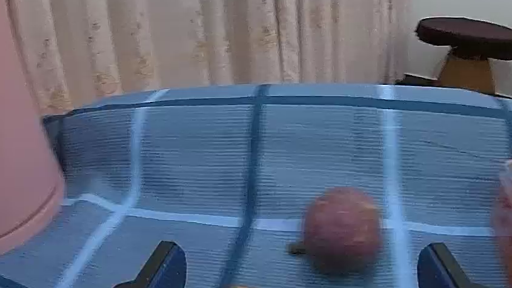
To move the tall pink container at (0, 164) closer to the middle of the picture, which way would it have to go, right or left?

right

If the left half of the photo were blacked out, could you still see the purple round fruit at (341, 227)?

yes

